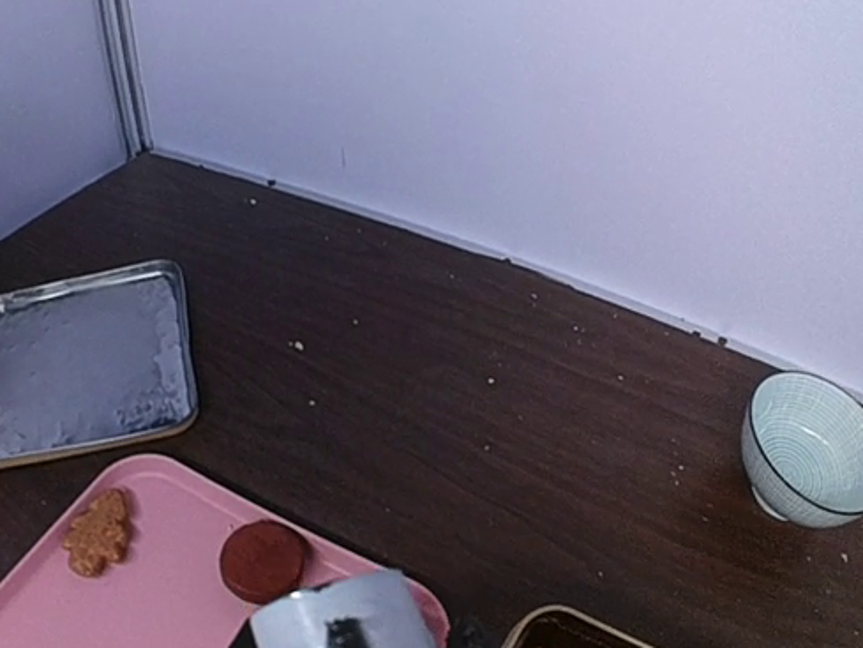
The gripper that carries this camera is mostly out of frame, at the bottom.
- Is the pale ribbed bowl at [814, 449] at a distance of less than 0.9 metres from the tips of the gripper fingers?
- yes
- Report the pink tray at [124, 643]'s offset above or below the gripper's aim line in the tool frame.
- down by 0.168 metres
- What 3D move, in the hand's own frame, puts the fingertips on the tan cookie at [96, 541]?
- left by 0.145 metres, then down by 0.143 metres, then forward by 0.159 metres
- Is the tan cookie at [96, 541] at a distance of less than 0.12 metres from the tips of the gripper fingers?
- no
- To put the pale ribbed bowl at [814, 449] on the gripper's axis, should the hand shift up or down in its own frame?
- down
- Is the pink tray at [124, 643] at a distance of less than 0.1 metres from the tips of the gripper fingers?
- no
